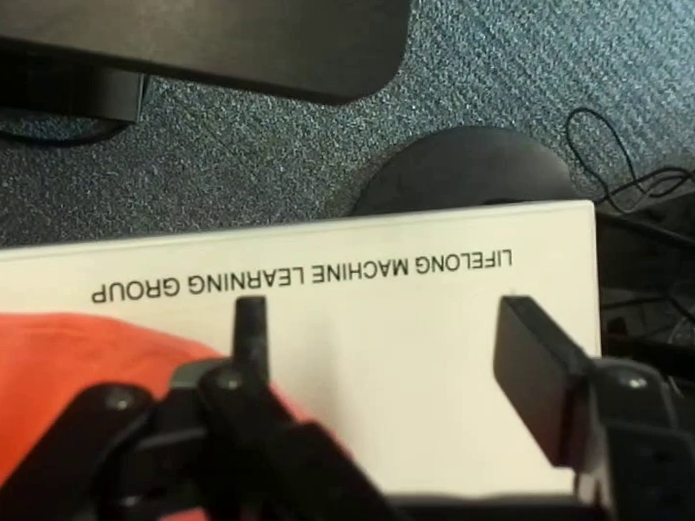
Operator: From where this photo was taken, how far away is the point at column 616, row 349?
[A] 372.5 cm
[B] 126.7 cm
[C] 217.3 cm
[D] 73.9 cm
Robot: D
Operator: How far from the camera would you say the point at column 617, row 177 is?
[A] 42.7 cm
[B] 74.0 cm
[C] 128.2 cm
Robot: C
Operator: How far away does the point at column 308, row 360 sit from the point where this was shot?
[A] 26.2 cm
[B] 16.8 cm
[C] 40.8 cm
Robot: A
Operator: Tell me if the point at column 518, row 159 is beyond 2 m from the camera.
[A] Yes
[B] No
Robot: B
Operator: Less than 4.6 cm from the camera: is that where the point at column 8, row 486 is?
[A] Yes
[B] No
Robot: B
